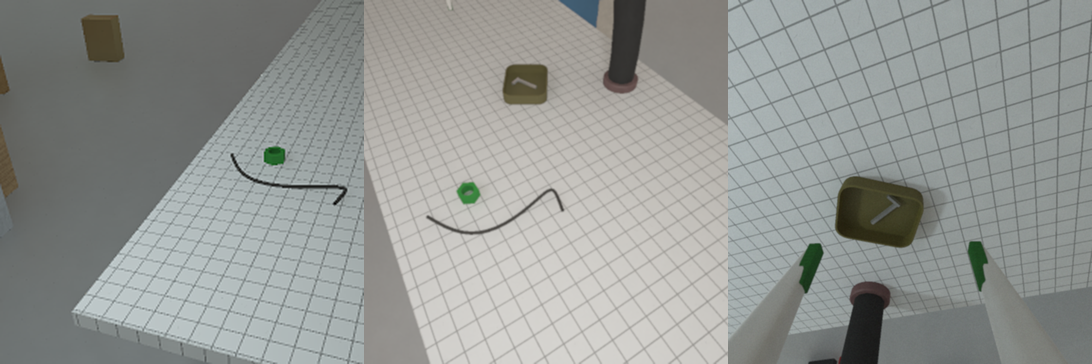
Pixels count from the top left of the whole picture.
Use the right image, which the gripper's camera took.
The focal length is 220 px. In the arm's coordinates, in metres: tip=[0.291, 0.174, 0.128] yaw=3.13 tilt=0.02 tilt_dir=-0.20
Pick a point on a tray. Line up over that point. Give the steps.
Tray: pixel (871, 205)
Going straight down, the gripper lands at: (906, 128)
Gap right in the picture: about -0.061 m
Gap up in the picture: about -0.132 m
Picture right, in the arm's axes = (cos(yaw), sin(yaw)) = (cos(3.13), sin(3.13)) = (-1.000, 0.012)
Picture up, in the arm's axes = (-sin(yaw), cos(yaw)) = (-0.012, -1.000)
Move = gap right * picture right + gap up * picture up = -0.061 * (-1.000, 0.012) + (-0.132) * (-0.012, -1.000) = (0.063, 0.131) m
Target = tip + move = (0.291, 0.174) + (0.063, 0.131) = (0.354, 0.305) m
Length of the move = sqrt(0.063^2 + 0.131^2) = 0.145 m
Lined up already (within 0.02 m)? 0.145 >= 0.02, so no
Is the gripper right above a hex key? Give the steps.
Hex key: pixel (887, 210)
Going straight down, the gripper lands at: (906, 128)
Gap right in the picture: about -0.034 m
Gap up in the picture: about -0.135 m
Picture right, in the arm's axes = (cos(yaw), sin(yaw)) = (cos(3.13), sin(3.13)) = (-1.000, 0.012)
Picture up, in the arm's axes = (-sin(yaw), cos(yaw)) = (-0.012, -1.000)
Move = gap right * picture right + gap up * picture up = -0.034 * (-1.000, 0.012) + (-0.135) * (-0.012, -1.000) = (0.036, 0.135) m
Target = tip + move = (0.291, 0.174) + (0.036, 0.135) = (0.327, 0.309) m
Length of the move = sqrt(0.036^2 + 0.135^2) = 0.140 m
Lined up (within 0.02 m)? 0.140 >= 0.02, so no
